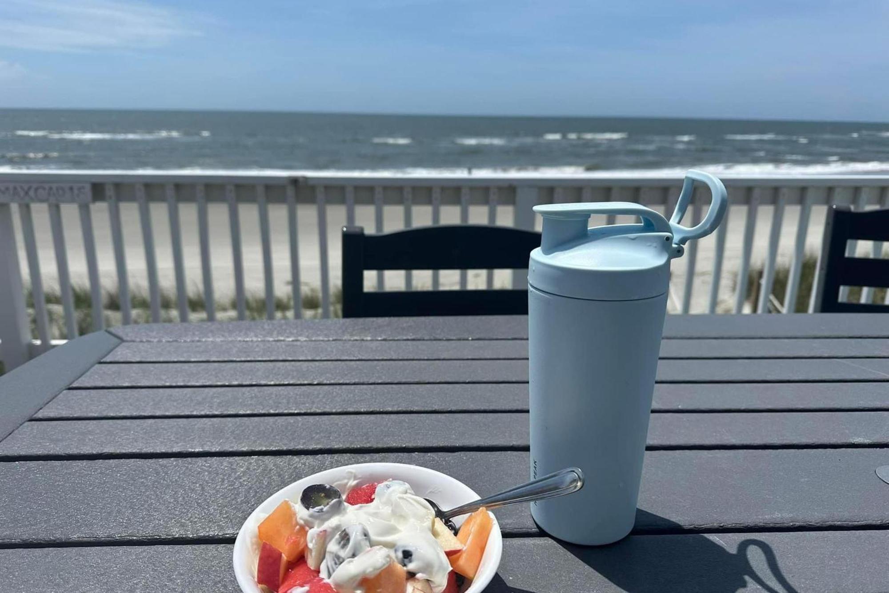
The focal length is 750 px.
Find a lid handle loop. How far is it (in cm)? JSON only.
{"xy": [711, 212], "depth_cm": 43.9}
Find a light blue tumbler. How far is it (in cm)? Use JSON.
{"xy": [600, 352], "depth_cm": 45.0}
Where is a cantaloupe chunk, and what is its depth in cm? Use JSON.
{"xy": [472, 543], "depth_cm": 44.6}
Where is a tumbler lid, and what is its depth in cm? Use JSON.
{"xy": [617, 246], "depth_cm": 45.4}
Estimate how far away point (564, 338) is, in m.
0.455
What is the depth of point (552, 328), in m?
0.459
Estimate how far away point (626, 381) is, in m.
0.459
